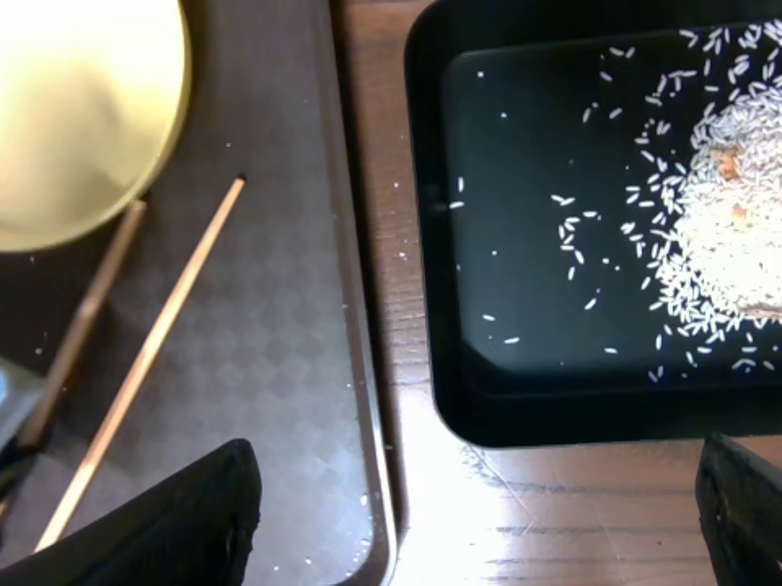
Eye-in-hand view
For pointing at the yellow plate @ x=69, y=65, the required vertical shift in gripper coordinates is up.
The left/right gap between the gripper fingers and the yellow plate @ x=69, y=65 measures 19.9 cm left.
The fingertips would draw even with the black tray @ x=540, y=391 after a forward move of 14.6 cm.
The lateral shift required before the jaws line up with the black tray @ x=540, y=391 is 3.5 cm right.
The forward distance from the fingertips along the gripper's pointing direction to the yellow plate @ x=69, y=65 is 20.9 cm.
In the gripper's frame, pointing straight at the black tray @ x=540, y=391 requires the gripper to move down.
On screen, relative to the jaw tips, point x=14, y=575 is lower.
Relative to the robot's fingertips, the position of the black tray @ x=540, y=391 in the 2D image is higher.
